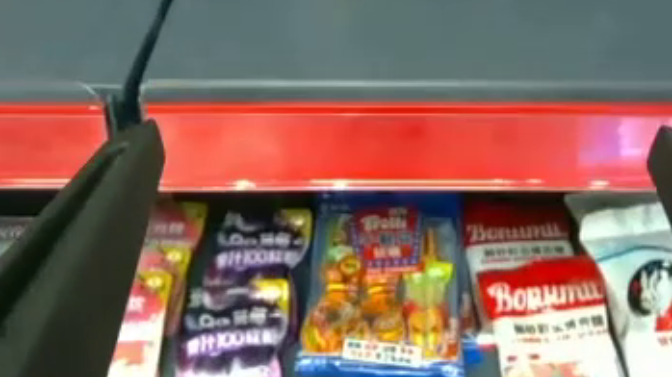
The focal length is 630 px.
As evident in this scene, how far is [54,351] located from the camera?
3.27 inches

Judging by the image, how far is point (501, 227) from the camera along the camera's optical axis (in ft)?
2.272

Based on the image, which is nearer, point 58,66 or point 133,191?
point 133,191

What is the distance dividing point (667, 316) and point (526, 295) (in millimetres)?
135

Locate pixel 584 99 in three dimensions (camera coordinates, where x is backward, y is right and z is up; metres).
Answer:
(-0.272, 0.109, 0.039)

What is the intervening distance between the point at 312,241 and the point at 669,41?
463mm

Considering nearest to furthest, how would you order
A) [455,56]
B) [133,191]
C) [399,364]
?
[133,191] < [455,56] < [399,364]

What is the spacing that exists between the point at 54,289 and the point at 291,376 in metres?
0.544

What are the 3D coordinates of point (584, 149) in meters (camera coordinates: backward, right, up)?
(-0.273, 0.110, 0.017)

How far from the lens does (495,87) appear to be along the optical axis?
27.3 centimetres

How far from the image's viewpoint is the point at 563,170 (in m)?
0.277

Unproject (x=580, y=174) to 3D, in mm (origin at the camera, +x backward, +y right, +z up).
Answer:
(-276, 109, 6)

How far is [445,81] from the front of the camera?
276 millimetres

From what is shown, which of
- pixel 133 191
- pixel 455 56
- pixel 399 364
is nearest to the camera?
pixel 133 191

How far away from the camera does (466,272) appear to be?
660mm

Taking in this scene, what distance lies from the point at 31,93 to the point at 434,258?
0.457 m

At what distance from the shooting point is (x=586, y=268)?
625mm

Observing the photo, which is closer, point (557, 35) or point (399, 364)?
point (557, 35)

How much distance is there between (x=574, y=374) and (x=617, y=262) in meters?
0.124

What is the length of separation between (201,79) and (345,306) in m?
0.388

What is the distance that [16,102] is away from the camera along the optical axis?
0.285 meters

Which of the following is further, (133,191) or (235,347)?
(235,347)

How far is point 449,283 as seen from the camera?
25.09 inches
